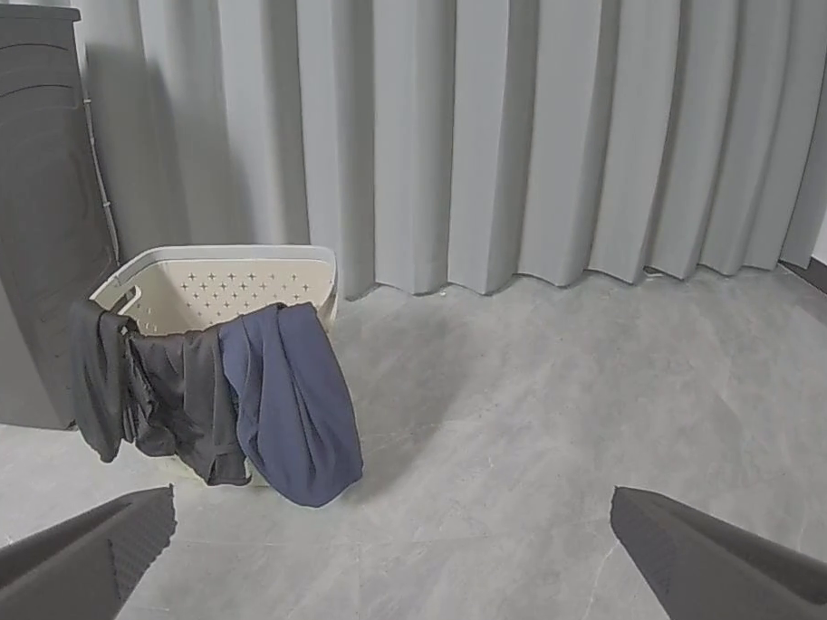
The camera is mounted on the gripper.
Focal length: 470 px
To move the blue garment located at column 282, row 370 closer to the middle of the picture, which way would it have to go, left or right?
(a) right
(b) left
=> (a) right
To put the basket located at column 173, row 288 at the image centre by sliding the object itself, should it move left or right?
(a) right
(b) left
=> (a) right
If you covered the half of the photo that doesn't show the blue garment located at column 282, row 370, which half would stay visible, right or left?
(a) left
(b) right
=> (a) left
